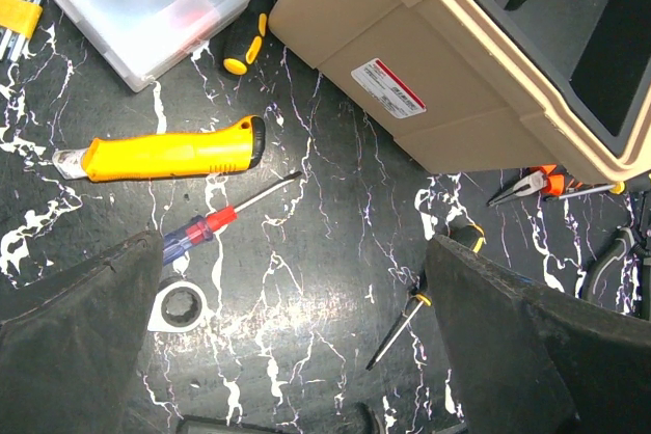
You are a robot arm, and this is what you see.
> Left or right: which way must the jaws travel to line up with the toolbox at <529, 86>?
right
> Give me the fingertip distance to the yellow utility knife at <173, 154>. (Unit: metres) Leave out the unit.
0.185
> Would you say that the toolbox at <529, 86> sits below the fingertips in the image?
no
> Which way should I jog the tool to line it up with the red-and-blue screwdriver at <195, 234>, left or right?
left
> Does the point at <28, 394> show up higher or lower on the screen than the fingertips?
lower
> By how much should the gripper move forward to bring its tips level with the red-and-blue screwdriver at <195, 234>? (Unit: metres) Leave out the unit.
0.096
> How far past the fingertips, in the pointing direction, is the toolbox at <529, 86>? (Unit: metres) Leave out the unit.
0.105
